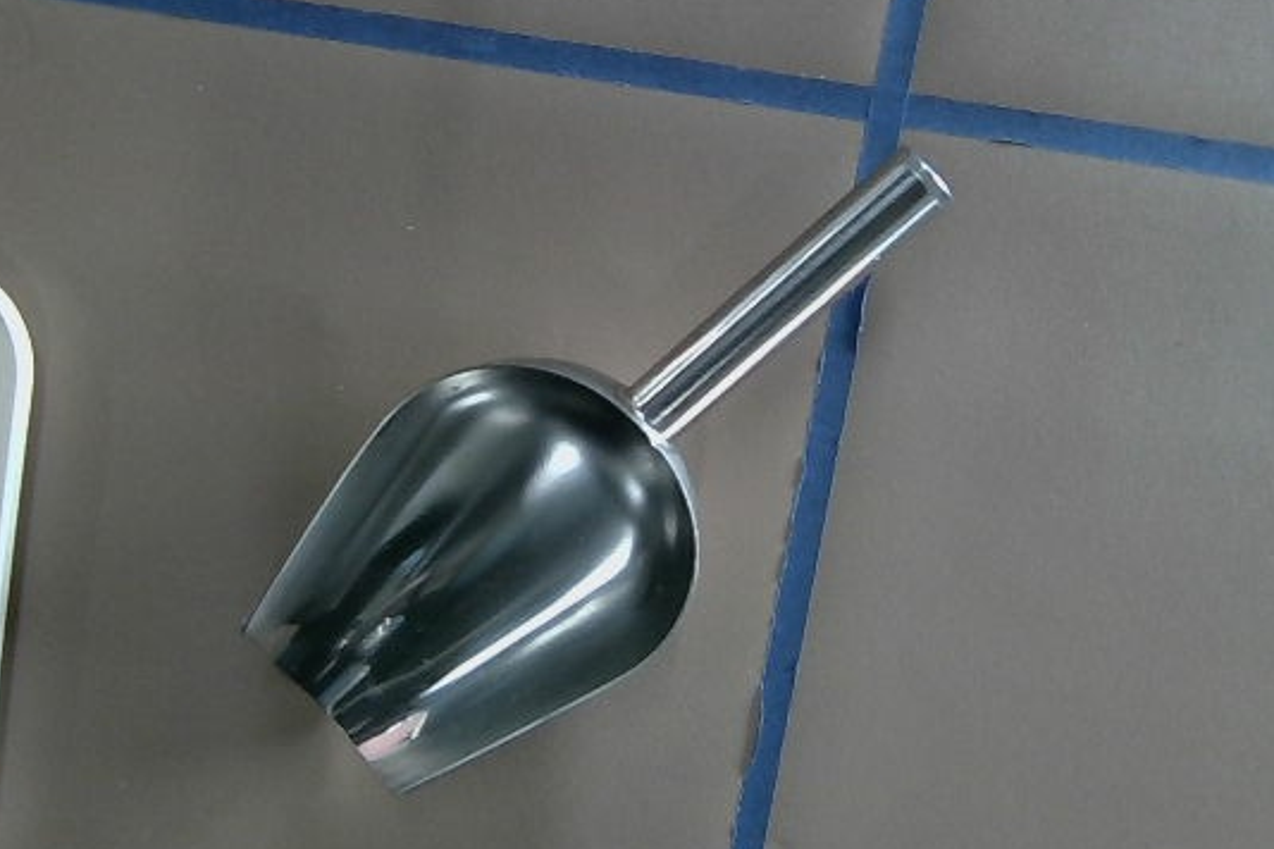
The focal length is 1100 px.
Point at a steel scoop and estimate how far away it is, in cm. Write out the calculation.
Pixel: (495, 578)
Opposite edges: (327, 712), (924, 160)
Size in the image = sqrt((924 - 327)**2 + (712 - 160)**2) = 813 px
True size ~ 23.6 cm
Distance = focal length * true size / size in the image = 1100 * 23.6 / 813 = 31.9 cm
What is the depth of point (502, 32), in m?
0.326
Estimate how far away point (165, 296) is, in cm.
34.1
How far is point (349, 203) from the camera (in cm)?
33.4
